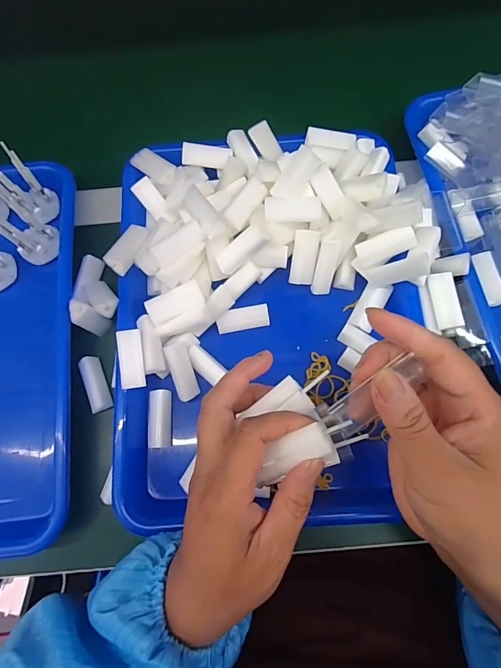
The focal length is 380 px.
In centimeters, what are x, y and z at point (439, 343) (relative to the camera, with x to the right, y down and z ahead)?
(9.3, 0.4, 18.5)

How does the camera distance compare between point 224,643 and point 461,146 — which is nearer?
point 224,643

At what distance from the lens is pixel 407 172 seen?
0.365 m

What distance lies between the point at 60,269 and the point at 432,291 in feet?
1.029

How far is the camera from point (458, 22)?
46.98 inches

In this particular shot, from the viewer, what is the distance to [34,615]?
0.927ft

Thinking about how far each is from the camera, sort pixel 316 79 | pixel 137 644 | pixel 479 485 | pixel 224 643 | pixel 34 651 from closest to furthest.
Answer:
pixel 479 485
pixel 137 644
pixel 224 643
pixel 34 651
pixel 316 79

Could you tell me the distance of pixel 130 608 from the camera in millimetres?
208

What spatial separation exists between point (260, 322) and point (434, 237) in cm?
15.8

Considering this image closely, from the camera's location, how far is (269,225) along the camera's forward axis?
30.6cm

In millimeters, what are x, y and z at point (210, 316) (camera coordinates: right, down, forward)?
(-32, -14, 305)

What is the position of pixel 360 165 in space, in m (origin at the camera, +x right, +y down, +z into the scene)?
(0.098, -0.150, 0.332)

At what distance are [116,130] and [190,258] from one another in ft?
2.110

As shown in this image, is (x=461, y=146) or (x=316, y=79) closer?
(x=461, y=146)

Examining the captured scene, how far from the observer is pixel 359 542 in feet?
0.938

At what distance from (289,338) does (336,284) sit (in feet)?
0.210

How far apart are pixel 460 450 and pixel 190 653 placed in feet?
0.572

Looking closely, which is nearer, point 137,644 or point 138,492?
point 137,644

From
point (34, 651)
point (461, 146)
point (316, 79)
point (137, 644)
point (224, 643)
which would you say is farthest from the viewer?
point (316, 79)

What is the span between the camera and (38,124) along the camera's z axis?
2.312 ft

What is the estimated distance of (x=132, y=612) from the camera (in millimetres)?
206

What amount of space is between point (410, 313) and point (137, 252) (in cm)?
23.1

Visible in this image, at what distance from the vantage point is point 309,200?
0.991 feet
